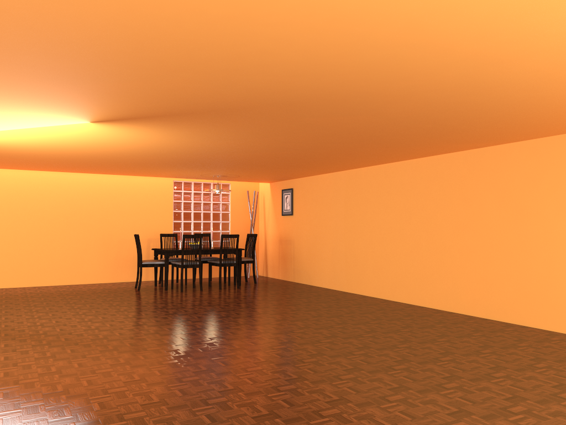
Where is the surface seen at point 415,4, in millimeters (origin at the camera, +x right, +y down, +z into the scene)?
(486, -758, 1790)

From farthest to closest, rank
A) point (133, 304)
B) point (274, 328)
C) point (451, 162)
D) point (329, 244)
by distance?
1. point (329, 244)
2. point (133, 304)
3. point (451, 162)
4. point (274, 328)

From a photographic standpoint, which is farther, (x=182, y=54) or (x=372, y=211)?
(x=372, y=211)

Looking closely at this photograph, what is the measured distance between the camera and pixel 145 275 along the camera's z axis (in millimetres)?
8235

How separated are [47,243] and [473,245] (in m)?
6.10

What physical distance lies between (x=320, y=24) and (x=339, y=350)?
2423mm

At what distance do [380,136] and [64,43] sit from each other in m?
2.86

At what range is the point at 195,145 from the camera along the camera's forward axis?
4891mm

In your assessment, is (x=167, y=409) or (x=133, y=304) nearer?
(x=167, y=409)

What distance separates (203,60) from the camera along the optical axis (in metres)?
2.40

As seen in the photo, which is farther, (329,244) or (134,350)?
(329,244)

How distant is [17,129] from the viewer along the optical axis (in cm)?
409

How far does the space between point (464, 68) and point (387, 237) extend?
3842 mm

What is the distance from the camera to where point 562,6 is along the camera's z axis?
1.80 m

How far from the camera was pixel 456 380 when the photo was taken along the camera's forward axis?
2.90 m

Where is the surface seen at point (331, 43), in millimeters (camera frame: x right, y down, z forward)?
(217, -747, 2170)

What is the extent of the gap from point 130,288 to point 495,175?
5175mm

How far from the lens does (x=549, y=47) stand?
2208 millimetres

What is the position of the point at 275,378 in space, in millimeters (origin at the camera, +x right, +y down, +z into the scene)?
(-45, 991, 2933)

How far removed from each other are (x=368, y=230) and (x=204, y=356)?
358 cm

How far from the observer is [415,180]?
5770 millimetres

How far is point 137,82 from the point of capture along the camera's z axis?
2754 millimetres

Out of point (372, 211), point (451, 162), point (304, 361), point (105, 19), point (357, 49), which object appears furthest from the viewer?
point (372, 211)
